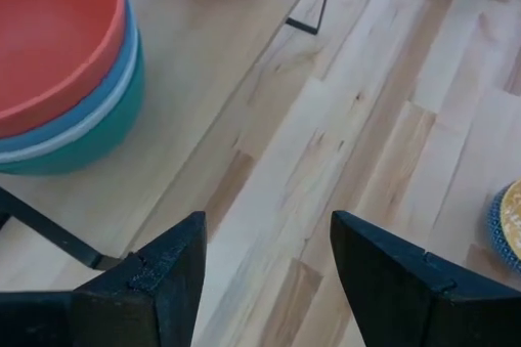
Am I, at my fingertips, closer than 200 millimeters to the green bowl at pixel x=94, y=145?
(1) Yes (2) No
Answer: 1
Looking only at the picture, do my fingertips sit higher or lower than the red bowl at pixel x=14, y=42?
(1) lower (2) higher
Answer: 1
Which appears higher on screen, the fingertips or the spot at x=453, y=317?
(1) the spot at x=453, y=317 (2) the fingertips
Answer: 2
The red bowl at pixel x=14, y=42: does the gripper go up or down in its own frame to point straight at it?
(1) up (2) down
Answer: 1
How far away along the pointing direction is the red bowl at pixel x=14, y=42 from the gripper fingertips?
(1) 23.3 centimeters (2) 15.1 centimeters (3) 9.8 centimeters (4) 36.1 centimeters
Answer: 2
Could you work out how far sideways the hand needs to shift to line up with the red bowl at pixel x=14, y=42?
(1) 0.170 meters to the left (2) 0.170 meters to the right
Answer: 1
